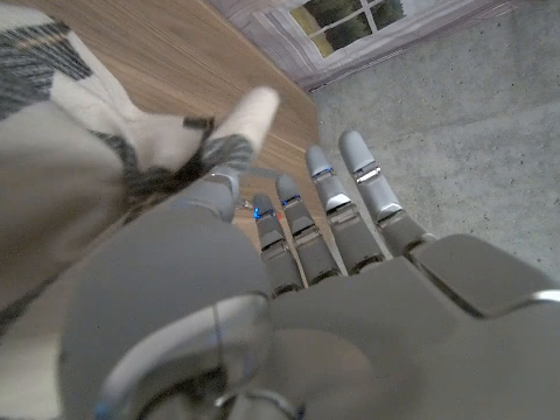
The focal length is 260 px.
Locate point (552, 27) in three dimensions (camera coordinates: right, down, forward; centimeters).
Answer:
(61.1, -37.5, 54.1)

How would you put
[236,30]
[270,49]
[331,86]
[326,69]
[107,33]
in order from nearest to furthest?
[107,33] → [236,30] → [270,49] → [326,69] → [331,86]

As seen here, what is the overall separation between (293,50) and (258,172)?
293 mm

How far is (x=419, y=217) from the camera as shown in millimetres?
681

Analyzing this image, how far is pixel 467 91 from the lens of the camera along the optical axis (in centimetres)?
62.4

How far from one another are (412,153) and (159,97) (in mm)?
622

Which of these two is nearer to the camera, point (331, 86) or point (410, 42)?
point (410, 42)

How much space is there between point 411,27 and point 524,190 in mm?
434

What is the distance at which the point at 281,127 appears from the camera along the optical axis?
61.8 centimetres

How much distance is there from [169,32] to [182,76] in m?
0.053

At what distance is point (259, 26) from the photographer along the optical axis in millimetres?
522

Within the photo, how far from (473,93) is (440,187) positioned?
0.223 meters

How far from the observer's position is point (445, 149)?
2.128 feet

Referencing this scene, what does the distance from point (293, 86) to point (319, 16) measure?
0.193m

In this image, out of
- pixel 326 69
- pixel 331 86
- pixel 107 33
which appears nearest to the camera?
pixel 107 33

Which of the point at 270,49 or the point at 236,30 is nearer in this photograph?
the point at 236,30

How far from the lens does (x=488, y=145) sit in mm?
601

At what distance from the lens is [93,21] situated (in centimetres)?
29.1

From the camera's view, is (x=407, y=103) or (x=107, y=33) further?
(x=407, y=103)

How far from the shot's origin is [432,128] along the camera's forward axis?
26.17 inches

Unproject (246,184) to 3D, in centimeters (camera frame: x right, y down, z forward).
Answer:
(-5.7, -4.1, 47.5)

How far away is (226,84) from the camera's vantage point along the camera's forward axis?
466 millimetres

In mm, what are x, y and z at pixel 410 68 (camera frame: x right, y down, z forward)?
(359, -357, 693)
